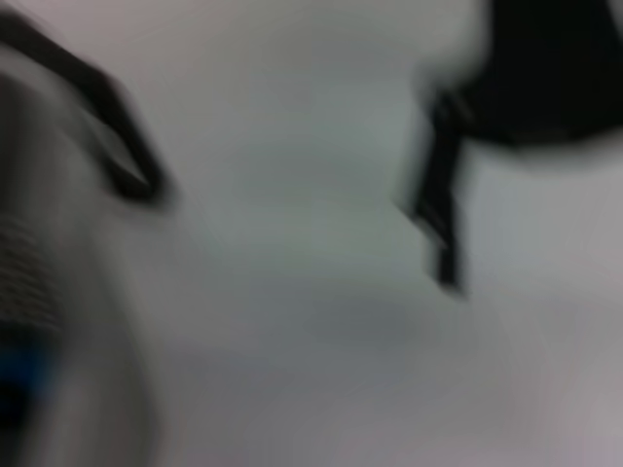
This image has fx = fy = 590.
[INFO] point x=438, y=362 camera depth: 0.356 m
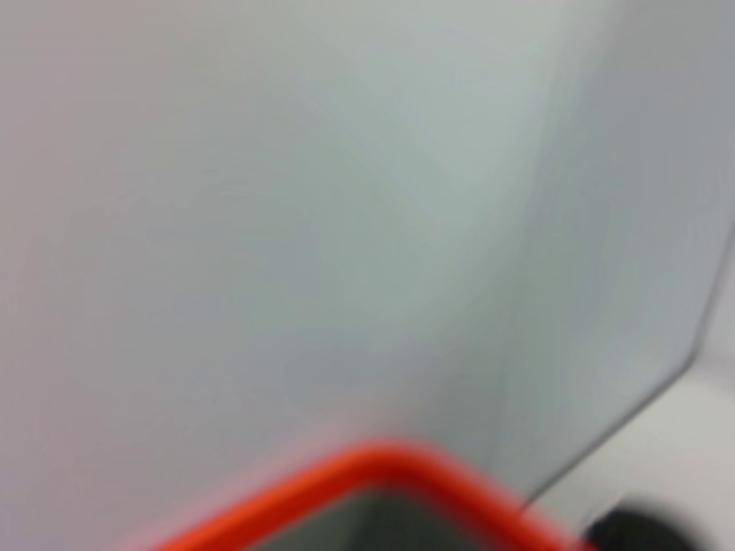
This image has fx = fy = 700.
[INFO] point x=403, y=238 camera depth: 0.358 m
